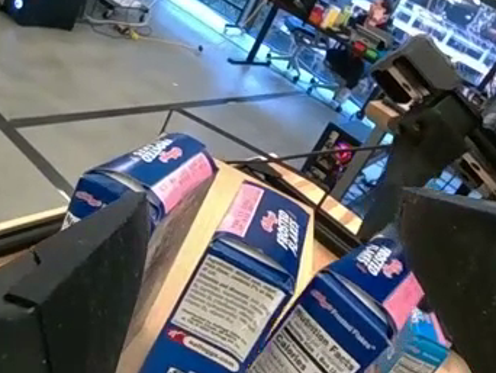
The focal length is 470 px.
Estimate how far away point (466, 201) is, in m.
0.083
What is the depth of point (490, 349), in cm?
7.3
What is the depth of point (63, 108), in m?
2.114
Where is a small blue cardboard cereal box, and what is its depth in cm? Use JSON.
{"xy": [240, 290], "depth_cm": 20.3}
